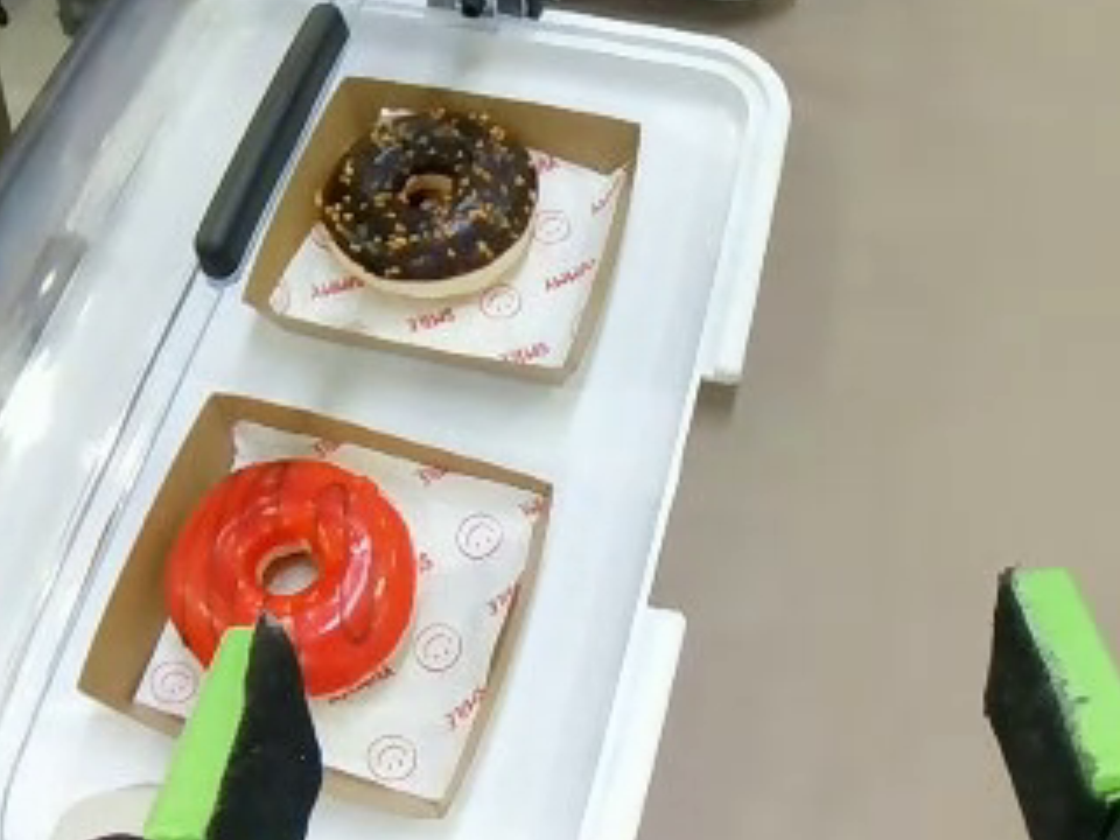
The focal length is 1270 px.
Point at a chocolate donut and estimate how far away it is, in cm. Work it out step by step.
Location: (432, 197)
Edge pixels: (320, 203), (533, 203)
Size in the image = 533 - 320 = 213 px
Actual size ≈ 9.2 cm
Depth = focal length * actual size / size in the image = 1270 * 9.2 / 213 = 54.9 cm
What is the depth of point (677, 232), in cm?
55.4
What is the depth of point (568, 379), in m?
0.498
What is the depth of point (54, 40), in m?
1.878
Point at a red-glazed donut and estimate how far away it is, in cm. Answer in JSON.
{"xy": [299, 509], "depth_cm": 45.1}
